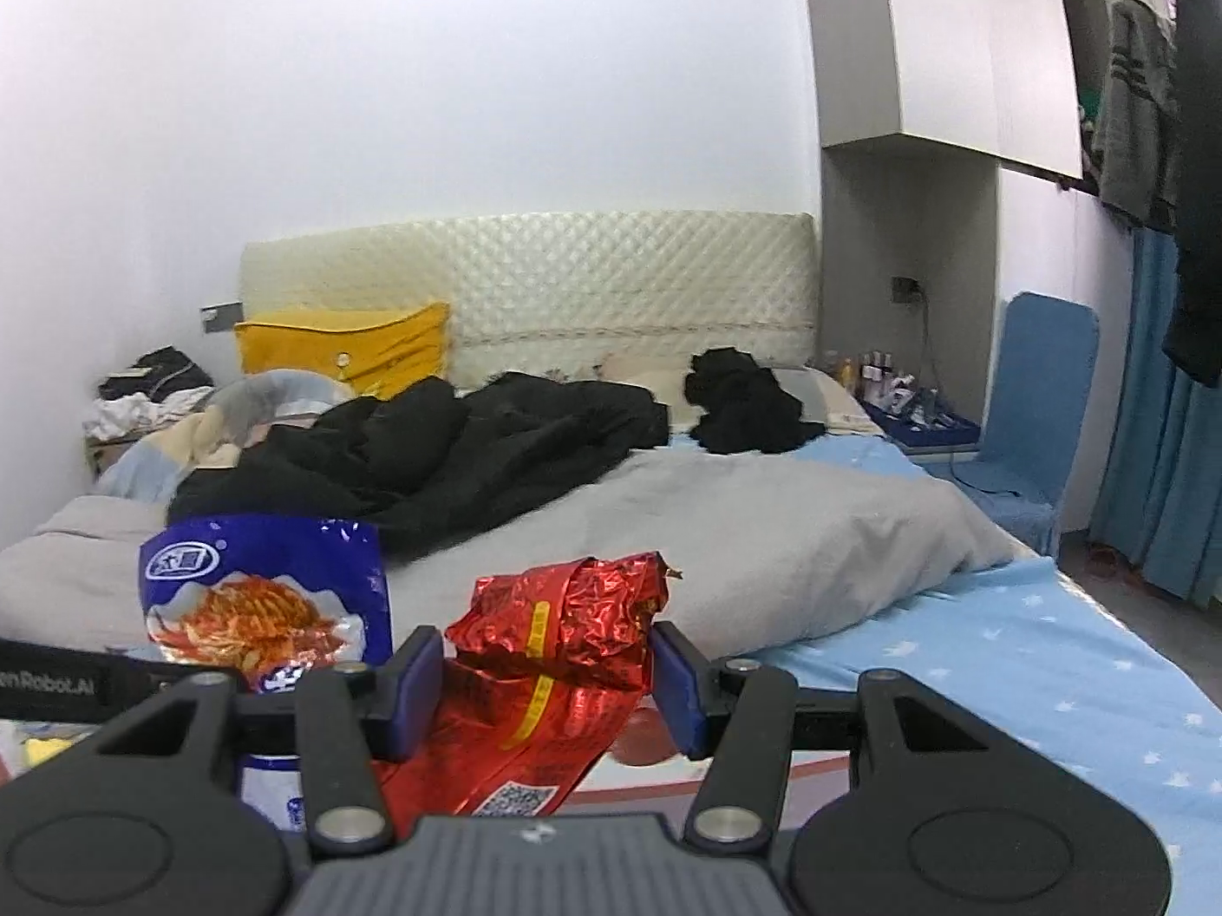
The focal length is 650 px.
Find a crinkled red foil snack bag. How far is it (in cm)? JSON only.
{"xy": [547, 675], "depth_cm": 12.9}
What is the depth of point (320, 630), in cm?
22.8
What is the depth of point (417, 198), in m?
1.82
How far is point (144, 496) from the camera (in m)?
1.14
